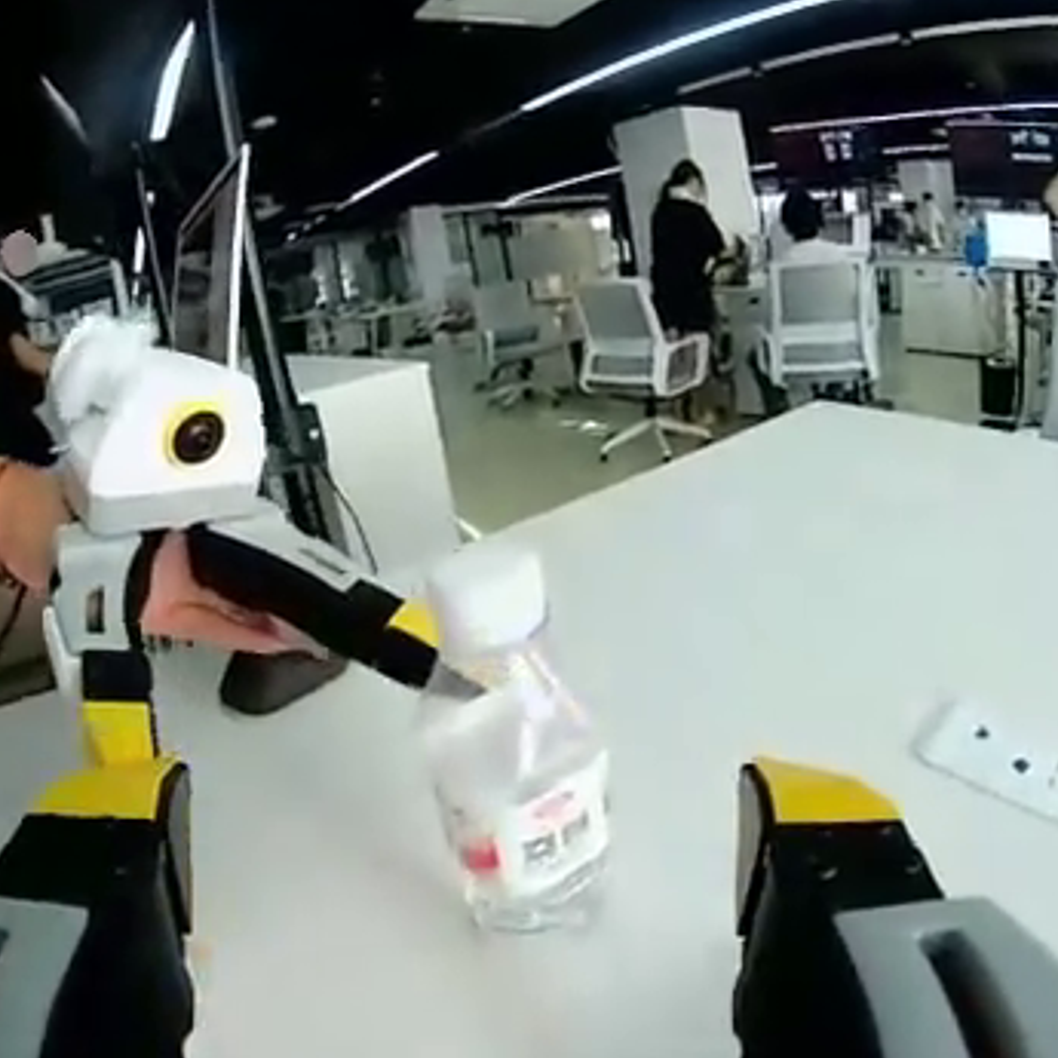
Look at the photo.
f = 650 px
is a 7 cm opening between the fingers too small for the cap seen at (x=492, y=599)? no
Express, in the camera's frame, the shift needed to bring the cap seen at (x=492, y=599) to the location of the bottle seen at (x=513, y=752): left/right, up/down, forward/back. right 0.7 cm, down 4.6 cm and forward 0.7 cm
